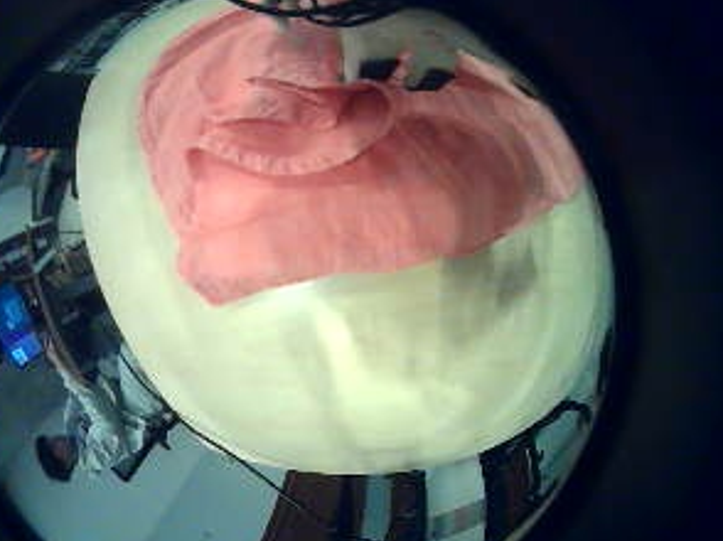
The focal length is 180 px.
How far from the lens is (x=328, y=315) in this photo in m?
0.10

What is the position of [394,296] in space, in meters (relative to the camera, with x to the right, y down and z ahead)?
(0.018, 0.013, 0.100)

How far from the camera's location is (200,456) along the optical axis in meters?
0.62

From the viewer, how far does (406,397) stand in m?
0.12

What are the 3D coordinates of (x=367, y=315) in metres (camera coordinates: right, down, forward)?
(0.004, 0.024, 0.102)

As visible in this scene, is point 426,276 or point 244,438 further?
point 244,438

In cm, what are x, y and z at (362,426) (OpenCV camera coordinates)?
(1.3, 13.1, 12.9)

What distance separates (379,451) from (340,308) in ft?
0.57

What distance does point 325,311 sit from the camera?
0.10 metres

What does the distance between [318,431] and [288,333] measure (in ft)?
0.38

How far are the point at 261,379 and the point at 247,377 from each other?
0.044 feet

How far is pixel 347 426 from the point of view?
5.03 inches

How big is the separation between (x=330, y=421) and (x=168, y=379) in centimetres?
19.4

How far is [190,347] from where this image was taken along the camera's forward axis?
0.10 meters

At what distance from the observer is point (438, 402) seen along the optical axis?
5.00 inches

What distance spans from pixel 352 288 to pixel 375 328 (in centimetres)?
2.7

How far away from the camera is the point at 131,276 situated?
0.07 metres

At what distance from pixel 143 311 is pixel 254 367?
0.404ft

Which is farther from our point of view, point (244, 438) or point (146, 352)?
point (244, 438)

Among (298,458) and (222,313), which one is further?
(298,458)

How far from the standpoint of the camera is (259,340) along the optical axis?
9.9 centimetres
